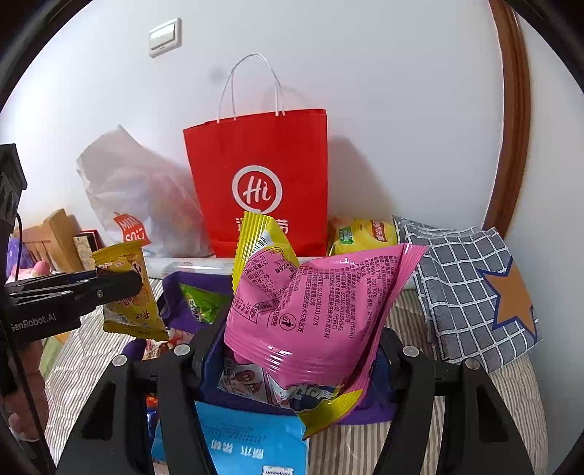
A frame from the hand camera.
(1) is the pink snack bag at pixel (313, 311) behind the spot at pixel (114, 241) depth-wise
Solution: no
(2) What distance is there between the spot at pixel (114, 241) and the spot at pixel (312, 330) (metres)? No need to be exact. Answer in a sentence.
Solution: As the crow flies, the spot at pixel (114, 241) to the spot at pixel (312, 330) is 0.53 m.
(3) Estimate depth: the spot at pixel (326, 138). Use metres. No need to be exact. Answer in a sentence.
Solution: The spot at pixel (326, 138) has a depth from the camera of 0.27 m.
(4) camera to the spot at pixel (312, 330) distance pls
Use metres. No need to be exact. Answer in a sentence.
Solution: Measured from the camera, the spot at pixel (312, 330) is 0.08 m away.
(5) How far off is the spot at pixel (345, 381) from whoever took this picture (metres)? No need to be exact. Answer in a sentence.
Solution: The depth at the spot at pixel (345, 381) is 0.08 m.
(6) Which is nearer in depth, the spot at pixel (211, 373) or the spot at pixel (241, 409)? Answer in a sentence.
Solution: Looking at the spot at pixel (211, 373) and the spot at pixel (241, 409), the camera sits closer to the spot at pixel (211, 373).
